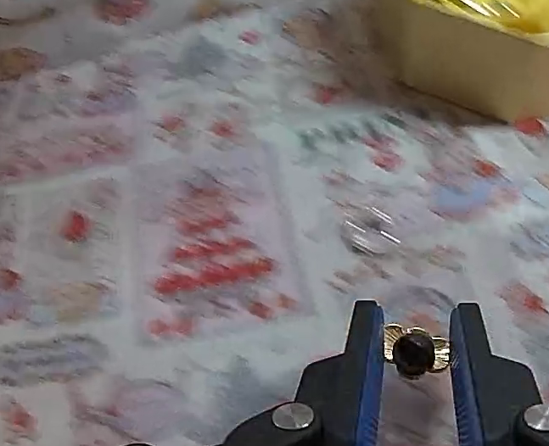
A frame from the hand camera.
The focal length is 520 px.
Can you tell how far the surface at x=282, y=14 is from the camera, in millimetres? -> 247 mm
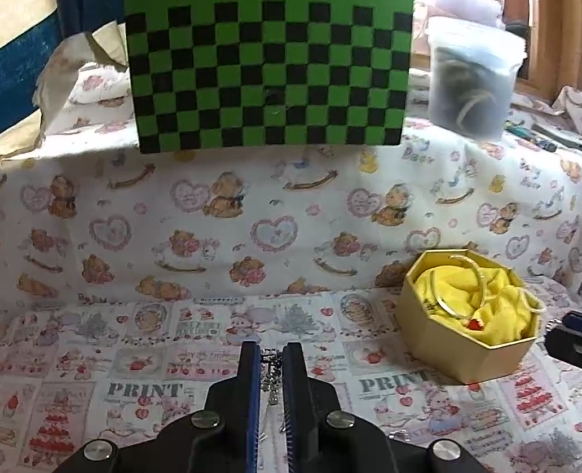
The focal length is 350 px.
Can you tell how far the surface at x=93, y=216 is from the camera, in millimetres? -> 238 mm
